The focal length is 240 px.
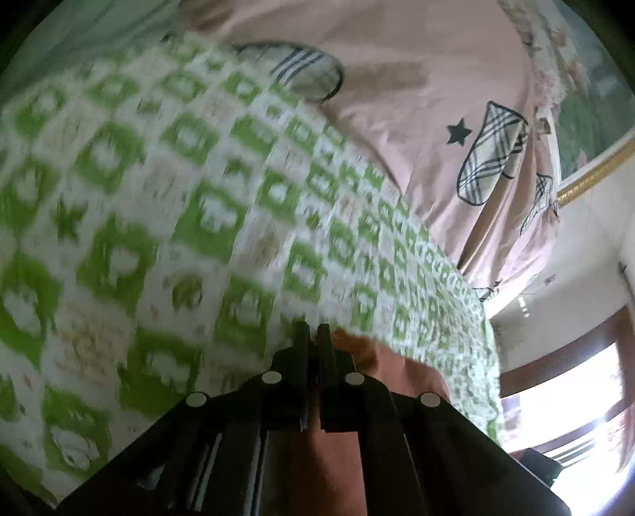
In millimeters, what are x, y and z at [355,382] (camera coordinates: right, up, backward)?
(15, -41, -77)

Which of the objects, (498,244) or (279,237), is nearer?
(279,237)

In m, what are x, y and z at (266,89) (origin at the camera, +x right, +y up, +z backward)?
(-0.050, 0.190, -0.211)

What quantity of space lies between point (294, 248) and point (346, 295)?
70 millimetres

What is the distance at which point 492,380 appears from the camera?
1.918ft

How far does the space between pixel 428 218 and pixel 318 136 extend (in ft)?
0.89

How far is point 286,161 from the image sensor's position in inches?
8.07

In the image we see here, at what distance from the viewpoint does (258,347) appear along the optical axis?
0.461ft

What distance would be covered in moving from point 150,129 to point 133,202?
0.06 m

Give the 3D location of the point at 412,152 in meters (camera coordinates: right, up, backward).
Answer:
(0.148, 0.167, -0.313)

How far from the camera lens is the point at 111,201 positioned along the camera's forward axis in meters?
0.10

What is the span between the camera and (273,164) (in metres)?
0.19

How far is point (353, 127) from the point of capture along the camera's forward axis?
0.931ft

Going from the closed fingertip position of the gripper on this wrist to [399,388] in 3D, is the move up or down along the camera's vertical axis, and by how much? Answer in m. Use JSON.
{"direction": "down", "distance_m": 0.072}

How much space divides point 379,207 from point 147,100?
0.30 meters

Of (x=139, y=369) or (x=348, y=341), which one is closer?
(x=139, y=369)

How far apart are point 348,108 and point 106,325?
0.32 metres

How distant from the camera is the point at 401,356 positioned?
0.20 m

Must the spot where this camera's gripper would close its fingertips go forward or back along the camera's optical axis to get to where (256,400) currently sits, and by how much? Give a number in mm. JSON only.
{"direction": "back", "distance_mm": 62}

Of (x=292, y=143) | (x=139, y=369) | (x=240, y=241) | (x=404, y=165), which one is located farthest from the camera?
(x=404, y=165)

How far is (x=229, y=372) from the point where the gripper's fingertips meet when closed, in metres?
0.05

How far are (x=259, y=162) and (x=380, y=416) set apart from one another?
7.32 inches

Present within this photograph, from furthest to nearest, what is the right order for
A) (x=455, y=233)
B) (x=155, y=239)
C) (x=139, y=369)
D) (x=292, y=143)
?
1. (x=455, y=233)
2. (x=292, y=143)
3. (x=155, y=239)
4. (x=139, y=369)

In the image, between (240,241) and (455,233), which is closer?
(240,241)

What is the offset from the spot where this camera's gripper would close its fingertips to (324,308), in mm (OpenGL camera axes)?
(10, 0, -65)

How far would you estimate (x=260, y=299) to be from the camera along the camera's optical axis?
15.3cm

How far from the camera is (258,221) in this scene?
16.6 cm
